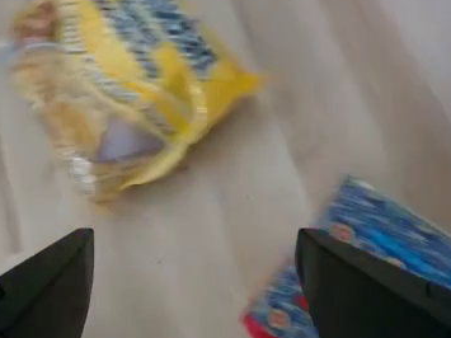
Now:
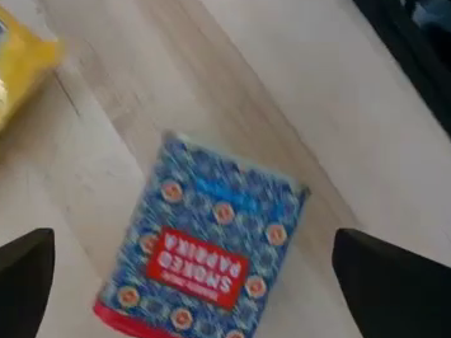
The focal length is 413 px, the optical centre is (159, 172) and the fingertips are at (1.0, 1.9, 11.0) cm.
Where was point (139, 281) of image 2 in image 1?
[292, 308]
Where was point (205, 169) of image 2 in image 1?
[382, 222]
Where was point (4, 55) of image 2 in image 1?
[211, 80]
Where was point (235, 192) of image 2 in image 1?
[410, 251]
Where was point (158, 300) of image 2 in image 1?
[305, 331]
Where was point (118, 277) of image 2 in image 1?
[273, 299]
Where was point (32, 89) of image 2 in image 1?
[227, 113]
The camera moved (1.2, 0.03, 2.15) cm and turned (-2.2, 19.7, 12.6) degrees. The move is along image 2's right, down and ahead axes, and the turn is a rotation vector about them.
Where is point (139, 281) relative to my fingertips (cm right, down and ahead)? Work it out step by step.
Match in image 1: (292, 308)
Lens distortion: small
Without the rotation = (292, 308) rotated by (2.2, -19.7, -12.6) degrees = (169, 268)
Disparity in x = 169 − 139 = 30 px
Pixels from centre = 169 − 159 = 10 px
Depth = (focal length × move right − pixels from centre × move ahead) ÷ disparity = (413 × 1.2 − 10 × 2.15) ÷ 30 = (495.6 − 21.5) ÷ 30 = 474.1 ÷ 30 = 15.8 cm
Right of the camera = (x − centre x) × depth ÷ focal length = (139 − 159) × 15.8 ÷ 413 = -0.8 cm
Down from the camera = (y − centre y) × depth ÷ focal length = (281 − 172) × 15.8 ÷ 413 = 4.2 cm
Offset = (right, down, depth) − fingertips = (-0.8, 4.2, 15.8) − (1.0, 1.9, 11.0) = (-1.8, 2.3, 4.8) cm
Would the fingertips close on that exact spot? no
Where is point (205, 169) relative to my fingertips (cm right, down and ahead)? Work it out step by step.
Match in image 1: (382, 222)
Lens distortion: small
Without the rotation = (382, 222) rotated by (2.2, -19.7, -12.6) degrees = (226, 172)
Disparity in x = 226 − 205 = 21 px
Pixels from centre = 226 − 159 = 67 px
Depth = (focal length × move right − pixels from centre × move ahead) ÷ disparity = (413 × 1.2 − 67 × 2.15) ÷ 21 = (495.6 − 144.05) ÷ 21 = 351.55 ÷ 21 = 16.7 cm
Right of the camera = (x − centre x) × depth ÷ focal length = (205 − 159) × 16.7 ÷ 413 = 1.9 cm
Down from the camera = (y − centre y) × depth ÷ focal length = (169 − 172) × 16.7 ÷ 413 = -0.1 cm
Offset = (right, down, depth) − fingertips = (1.9, -0.1, 16.7) − (1.0, 1.9, 11.0) = (0.9, -2.0, 5.7) cm
Would the fingertips close on that exact spot? no
